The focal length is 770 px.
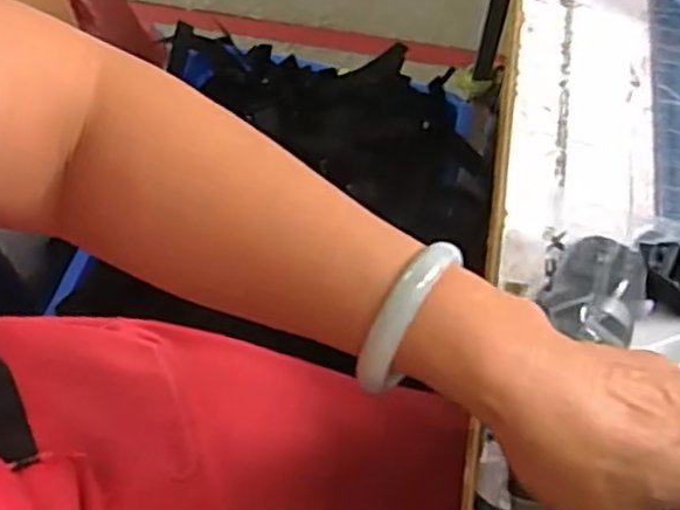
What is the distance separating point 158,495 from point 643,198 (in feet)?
1.027

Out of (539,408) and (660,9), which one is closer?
(539,408)

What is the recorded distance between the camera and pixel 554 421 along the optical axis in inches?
11.46

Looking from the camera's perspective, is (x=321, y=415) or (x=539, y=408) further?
(x=321, y=415)

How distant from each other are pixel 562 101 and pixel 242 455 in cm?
28.8

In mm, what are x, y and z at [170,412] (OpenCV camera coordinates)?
(-90, 82, 414)

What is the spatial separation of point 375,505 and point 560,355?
17.2cm

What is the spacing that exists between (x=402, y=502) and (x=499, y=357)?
175 millimetres

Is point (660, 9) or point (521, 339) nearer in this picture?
point (521, 339)

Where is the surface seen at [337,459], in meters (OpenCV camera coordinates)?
(-0.001, 0.110, 0.426)

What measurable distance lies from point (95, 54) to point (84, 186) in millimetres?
55

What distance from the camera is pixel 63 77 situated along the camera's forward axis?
29.4 cm

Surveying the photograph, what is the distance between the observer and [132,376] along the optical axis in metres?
0.427

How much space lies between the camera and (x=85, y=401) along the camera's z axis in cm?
40.4

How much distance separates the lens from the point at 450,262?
320mm

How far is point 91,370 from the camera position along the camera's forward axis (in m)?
0.424

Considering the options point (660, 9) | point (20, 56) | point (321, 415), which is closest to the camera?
point (20, 56)

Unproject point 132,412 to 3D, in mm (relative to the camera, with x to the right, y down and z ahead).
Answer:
(-108, 81, 407)

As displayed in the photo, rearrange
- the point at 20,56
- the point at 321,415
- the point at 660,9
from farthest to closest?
the point at 660,9 → the point at 321,415 → the point at 20,56

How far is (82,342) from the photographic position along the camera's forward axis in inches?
17.66

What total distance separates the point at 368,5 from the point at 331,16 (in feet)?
0.258

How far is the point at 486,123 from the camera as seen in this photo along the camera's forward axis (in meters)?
1.012

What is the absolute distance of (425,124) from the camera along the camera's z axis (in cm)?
103.1
